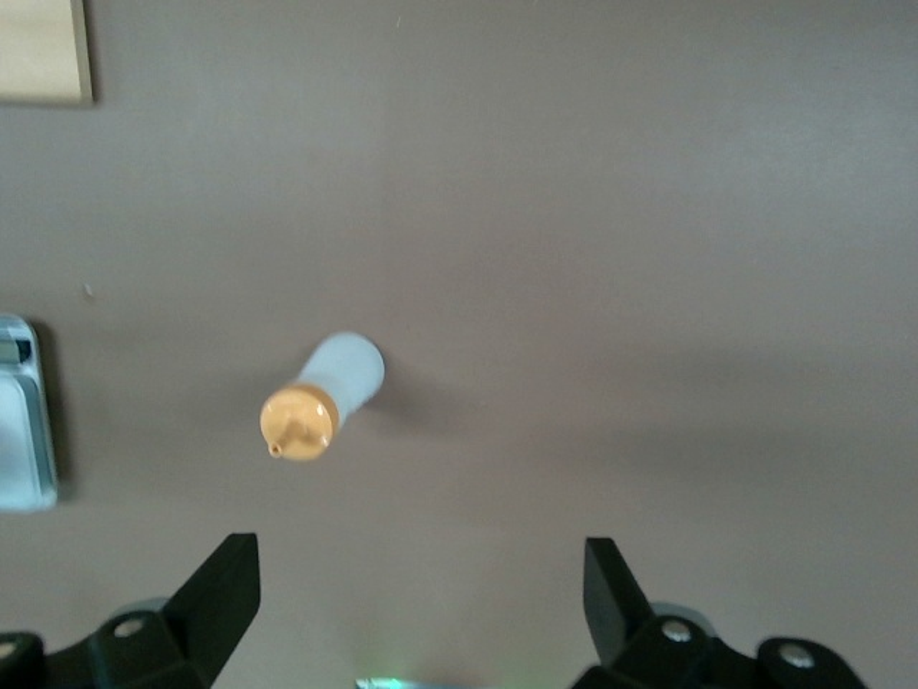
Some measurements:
> Width of the bottle located at x=304, y=415 please. Answer in m. Number only.
0.049
> Compute the depth of the bottle located at x=304, y=415 in camera coordinates. Answer in m. Number only.
0.394
